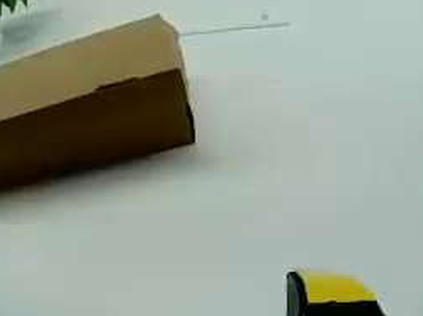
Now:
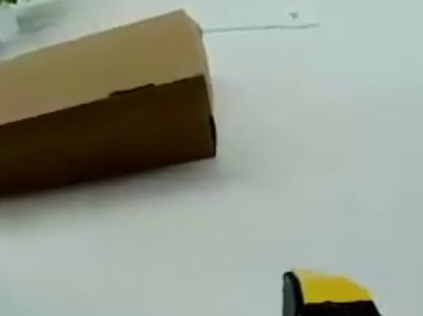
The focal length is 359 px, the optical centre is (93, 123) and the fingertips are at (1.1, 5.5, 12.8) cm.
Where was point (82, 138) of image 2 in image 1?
[71, 131]
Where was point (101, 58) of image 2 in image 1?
[85, 59]
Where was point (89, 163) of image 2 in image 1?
[77, 156]
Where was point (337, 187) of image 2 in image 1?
[308, 169]
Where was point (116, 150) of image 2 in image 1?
[102, 142]
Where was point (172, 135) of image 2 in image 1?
[152, 125]
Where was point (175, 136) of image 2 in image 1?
[155, 126]
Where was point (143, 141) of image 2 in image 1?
[127, 133]
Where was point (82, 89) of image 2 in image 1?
[69, 87]
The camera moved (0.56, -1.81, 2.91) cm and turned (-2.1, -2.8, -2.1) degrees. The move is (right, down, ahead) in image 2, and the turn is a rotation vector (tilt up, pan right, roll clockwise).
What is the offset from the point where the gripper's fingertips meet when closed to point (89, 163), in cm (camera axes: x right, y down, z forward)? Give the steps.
Same point in image 1: (77, 156)
Lens distortion: small
With the camera's turn undone = (77, 156) rotated by (2.1, 2.8, 2.1) degrees = (94, 142)
Disparity in y = 142 - 163 = -21 px
Pixels from centre = 142 - 123 = 19 px
Depth = (focal length * move down - pixels from centre * move ahead) / disparity = (359 * (-1.81) - 19 * 2.91) / (-21) = (-649.79 - 55.29) / (-21) = -705.08 / (-21) = 33.6 cm
Right of the camera = (x - centre x) * depth / focal length = (89 - 93) * 33.6 / 359 = -0.4 cm
Down from the camera = (y - centre y) * depth / focal length = (163 - 123) * 33.6 / 359 = 3.7 cm
From the fingertips = (right, down, depth) - fingertips = (-0.4, 3.7, 33.6) - (1.1, 5.5, 12.8) = (-1.5, -1.8, 20.8) cm
Between the fingers? no
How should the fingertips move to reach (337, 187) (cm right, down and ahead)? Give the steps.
Same point in image 1: (308, 169)
Lens distortion: too large to triangulate
Depth ≈ 23.9 cm
Right of the camera ≈ 19.8 cm
Down from the camera ≈ 5.2 cm
From the fingertips = (right, down, depth) - fingertips = (19.8, 5.2, 23.9) - (1.1, 5.5, 12.8) = (18.7, -0.3, 11.1) cm
Between the fingers? no
